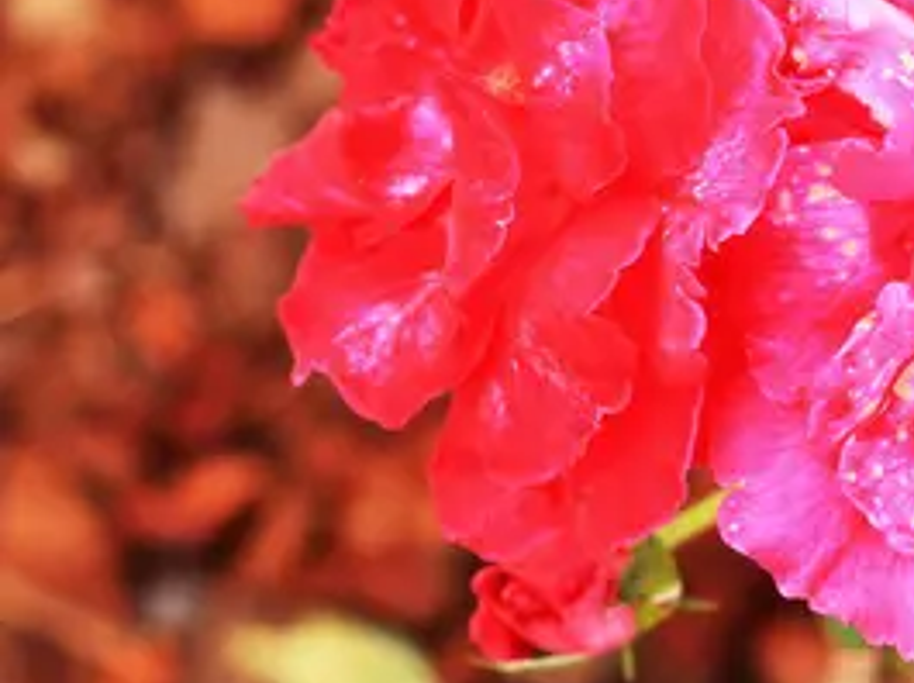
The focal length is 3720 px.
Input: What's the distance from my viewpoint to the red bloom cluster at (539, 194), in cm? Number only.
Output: 34.3
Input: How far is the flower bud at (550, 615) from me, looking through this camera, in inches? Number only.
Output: 14.1
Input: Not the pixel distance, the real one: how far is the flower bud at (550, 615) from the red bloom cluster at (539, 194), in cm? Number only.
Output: 4.3
